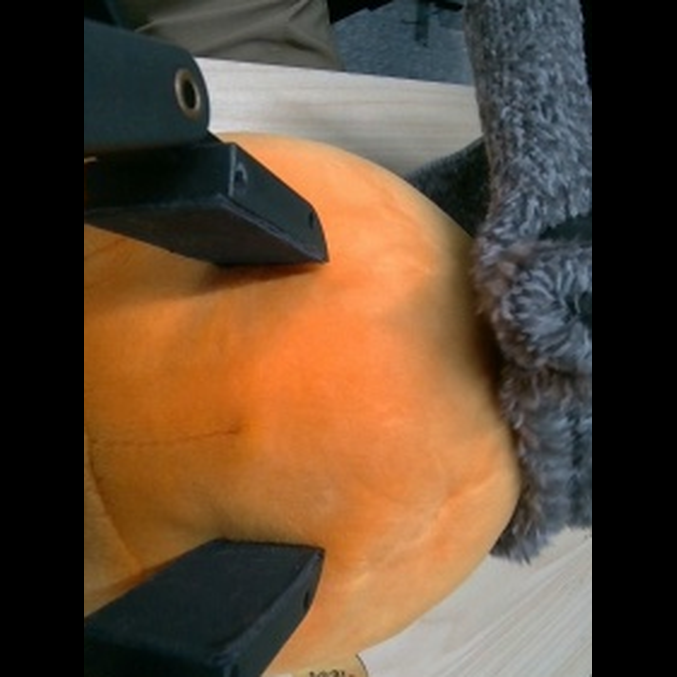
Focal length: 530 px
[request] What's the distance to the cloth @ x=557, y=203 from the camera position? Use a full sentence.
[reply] The camera sees the cloth @ x=557, y=203 at a depth of 11cm.
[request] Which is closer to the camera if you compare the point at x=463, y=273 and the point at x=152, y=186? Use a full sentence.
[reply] Looking at the point at x=463, y=273 and the point at x=152, y=186, the camera sits closer to the point at x=152, y=186.
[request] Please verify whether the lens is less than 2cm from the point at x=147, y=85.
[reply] No
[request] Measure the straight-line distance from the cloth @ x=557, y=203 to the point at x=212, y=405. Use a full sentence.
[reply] The cloth @ x=557, y=203 and the point at x=212, y=405 are 8cm apart.
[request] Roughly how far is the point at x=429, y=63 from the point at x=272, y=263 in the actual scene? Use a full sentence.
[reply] The distance of the point at x=429, y=63 from the point at x=272, y=263 is about 133cm.
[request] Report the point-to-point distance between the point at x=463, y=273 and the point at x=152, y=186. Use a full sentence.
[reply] The distance of the point at x=463, y=273 from the point at x=152, y=186 is about 6cm.
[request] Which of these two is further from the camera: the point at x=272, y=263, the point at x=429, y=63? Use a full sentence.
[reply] Of the point at x=272, y=263 and the point at x=429, y=63, the one sitting further away is the point at x=429, y=63.
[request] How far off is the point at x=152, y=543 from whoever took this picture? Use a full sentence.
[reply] Looking through the camera, the point at x=152, y=543 is about 9cm away.
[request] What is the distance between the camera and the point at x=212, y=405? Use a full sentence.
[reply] The distance between the camera and the point at x=212, y=405 comes out to 9cm.
